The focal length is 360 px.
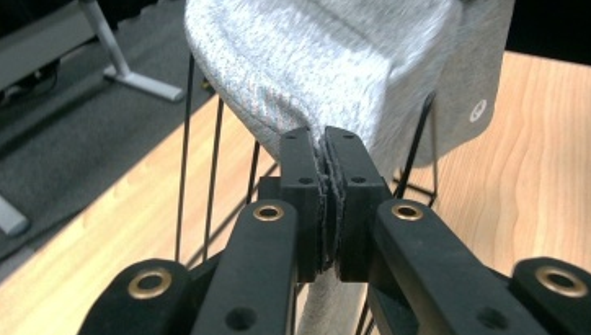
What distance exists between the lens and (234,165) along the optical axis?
0.391m

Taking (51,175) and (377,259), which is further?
(51,175)

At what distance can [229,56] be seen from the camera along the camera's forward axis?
0.458 feet

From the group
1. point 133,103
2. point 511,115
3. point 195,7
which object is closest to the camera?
point 195,7

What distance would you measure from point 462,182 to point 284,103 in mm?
280

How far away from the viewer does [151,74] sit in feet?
5.733

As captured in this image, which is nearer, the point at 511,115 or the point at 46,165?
the point at 511,115

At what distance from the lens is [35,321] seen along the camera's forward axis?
28.9cm

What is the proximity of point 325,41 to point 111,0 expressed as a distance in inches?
91.05

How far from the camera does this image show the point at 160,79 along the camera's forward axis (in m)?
1.709

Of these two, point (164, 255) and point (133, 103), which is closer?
point (164, 255)

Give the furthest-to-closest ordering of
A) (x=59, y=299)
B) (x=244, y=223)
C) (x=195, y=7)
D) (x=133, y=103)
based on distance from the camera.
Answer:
(x=133, y=103) > (x=59, y=299) > (x=195, y=7) > (x=244, y=223)

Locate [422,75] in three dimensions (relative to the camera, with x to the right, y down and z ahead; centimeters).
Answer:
(5.9, -4.2, 16.4)

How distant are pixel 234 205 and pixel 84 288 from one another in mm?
148

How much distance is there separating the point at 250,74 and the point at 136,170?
311mm

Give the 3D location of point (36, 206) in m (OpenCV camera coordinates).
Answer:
(-0.910, 0.138, 1.230)

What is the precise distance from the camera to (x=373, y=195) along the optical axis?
0.280 feet

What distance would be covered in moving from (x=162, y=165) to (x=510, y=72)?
1.488ft

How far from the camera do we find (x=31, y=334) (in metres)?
0.282

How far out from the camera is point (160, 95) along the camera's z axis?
157.5cm

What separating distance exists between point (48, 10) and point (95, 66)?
0.356 metres

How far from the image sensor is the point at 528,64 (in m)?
0.472

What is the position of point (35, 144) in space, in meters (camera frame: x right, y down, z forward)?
(-1.087, -0.095, 1.457)
